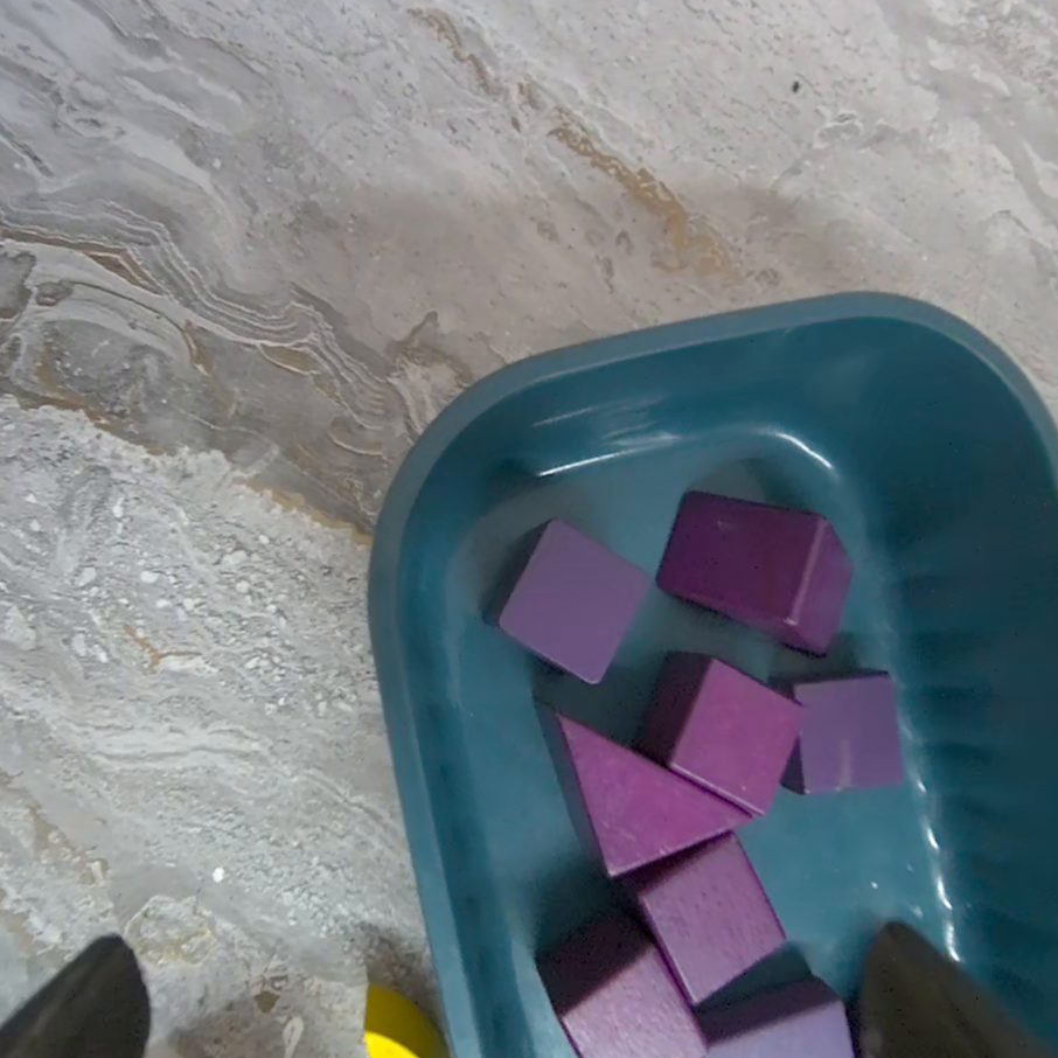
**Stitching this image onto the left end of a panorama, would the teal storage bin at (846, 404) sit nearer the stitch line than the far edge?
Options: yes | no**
yes

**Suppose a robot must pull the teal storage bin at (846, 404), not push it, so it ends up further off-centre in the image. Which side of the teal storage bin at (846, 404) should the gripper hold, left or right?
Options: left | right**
right

